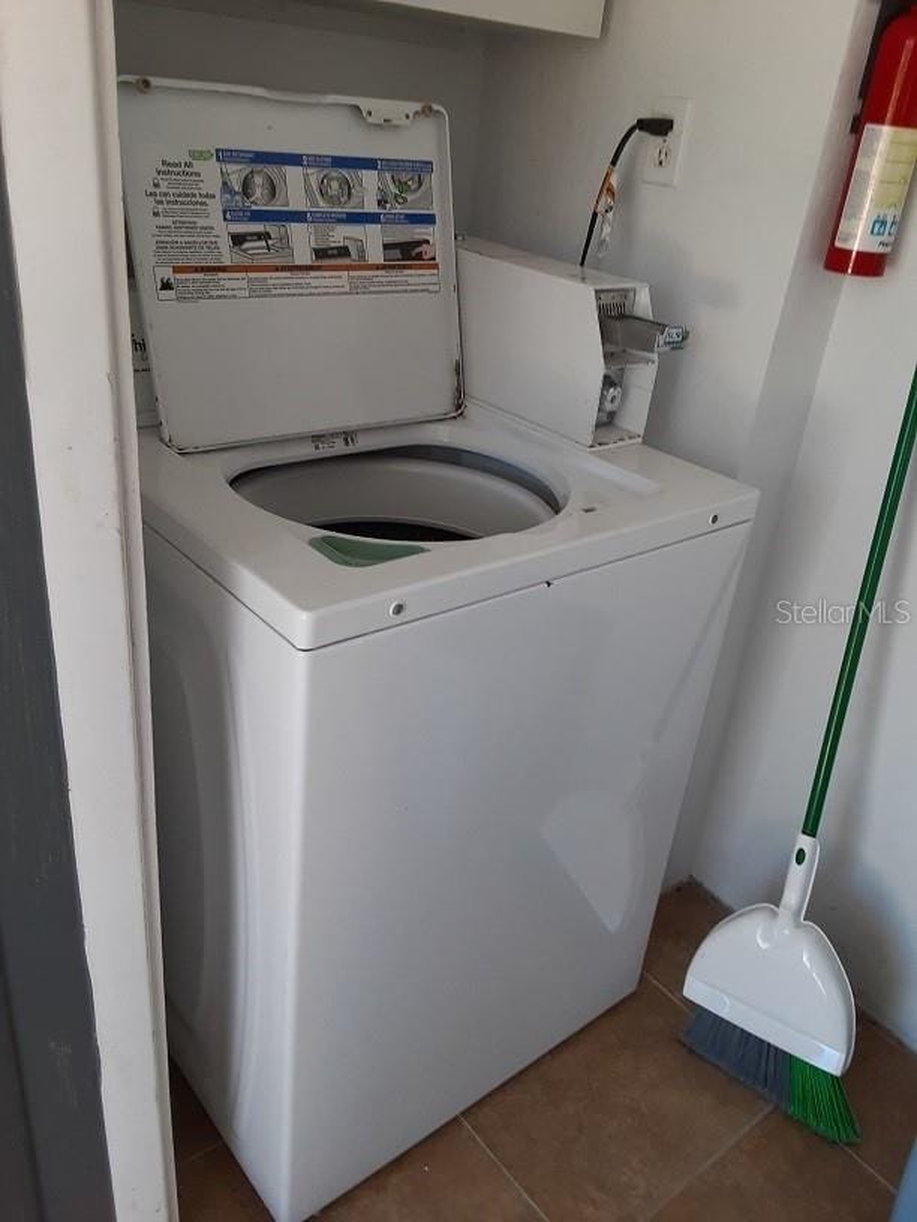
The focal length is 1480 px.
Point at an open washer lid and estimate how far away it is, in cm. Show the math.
Pixel: (289, 259)
Endpoints: (194, 83), (376, 424)
Span in pixels = sqrt((376 - 194)**2 + (424 - 83)**2) = 387 px
True span ~ 45.8 cm
Distance from the camera = focal length * true span / span in pixels = 1480 * 45.8 / 387 = 175.2 cm
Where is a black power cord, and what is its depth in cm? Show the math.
Pixel: (622, 144)
Endpoints: (580, 265), (654, 116)
Span in pixels = sqrt((654 - 580)**2 + (265 - 116)**2) = 166 px
True span ~ 21.0 cm
Distance from the camera = focal length * true span / span in pixels = 1480 * 21.0 / 166 = 187.2 cm
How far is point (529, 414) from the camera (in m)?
1.89
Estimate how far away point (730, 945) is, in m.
1.95
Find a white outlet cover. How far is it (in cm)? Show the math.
Pixel: (672, 140)
Endpoints: (658, 186), (678, 98)
Span in pixels = sqrt((678 - 658)**2 + (186 - 98)**2) = 90 px
True span ~ 11.4 cm
Distance from the camera = focal length * true span / span in pixels = 1480 * 11.4 / 90 = 187.5 cm
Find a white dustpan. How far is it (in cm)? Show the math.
Pixel: (779, 974)
Endpoints: (752, 905), (830, 1072)
Span in pixels = sqrt((830 - 752)**2 + (1072 - 905)**2) = 184 px
True span ~ 24.0 cm
Distance from the camera = focal length * true span / span in pixels = 1480 * 24.0 / 184 = 193.0 cm
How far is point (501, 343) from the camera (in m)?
1.89
